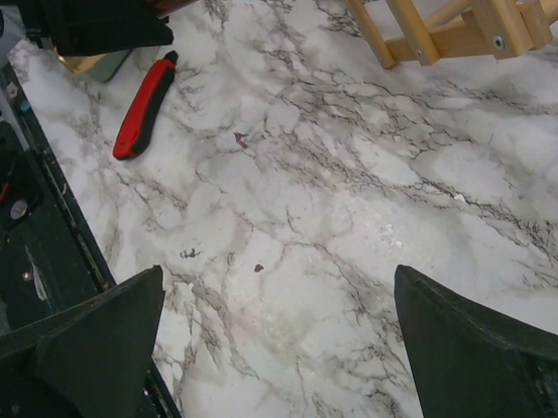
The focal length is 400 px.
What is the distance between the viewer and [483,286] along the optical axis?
291 mm

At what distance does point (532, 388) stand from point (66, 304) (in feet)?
1.628

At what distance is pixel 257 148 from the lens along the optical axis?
423mm

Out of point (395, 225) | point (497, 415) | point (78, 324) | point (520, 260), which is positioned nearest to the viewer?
point (497, 415)

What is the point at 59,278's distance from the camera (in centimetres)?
47.6

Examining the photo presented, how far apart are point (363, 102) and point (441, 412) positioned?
0.334m

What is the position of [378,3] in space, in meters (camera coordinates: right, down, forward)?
(0.107, -0.219, 0.424)

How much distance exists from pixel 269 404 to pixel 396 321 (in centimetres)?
12.7

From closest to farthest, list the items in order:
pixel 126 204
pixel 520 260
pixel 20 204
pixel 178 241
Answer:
1. pixel 520 260
2. pixel 178 241
3. pixel 126 204
4. pixel 20 204

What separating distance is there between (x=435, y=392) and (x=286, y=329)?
0.248 m

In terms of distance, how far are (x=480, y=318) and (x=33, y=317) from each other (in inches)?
20.41

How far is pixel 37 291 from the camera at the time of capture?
0.481 meters

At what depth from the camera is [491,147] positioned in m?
0.324

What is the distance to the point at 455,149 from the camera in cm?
33.6

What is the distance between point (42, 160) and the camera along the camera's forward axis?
22.77 inches

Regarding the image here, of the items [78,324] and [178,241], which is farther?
[178,241]

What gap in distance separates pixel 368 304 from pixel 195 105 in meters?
0.313

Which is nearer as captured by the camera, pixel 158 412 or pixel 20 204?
pixel 158 412

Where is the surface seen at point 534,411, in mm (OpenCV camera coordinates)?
(40, 32, 59)

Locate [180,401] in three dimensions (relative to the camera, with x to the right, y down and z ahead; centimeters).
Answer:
(-9.1, 17.7, 35.9)

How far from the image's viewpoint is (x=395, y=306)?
312 millimetres

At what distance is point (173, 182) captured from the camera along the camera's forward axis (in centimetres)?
45.6

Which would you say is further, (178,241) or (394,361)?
(178,241)
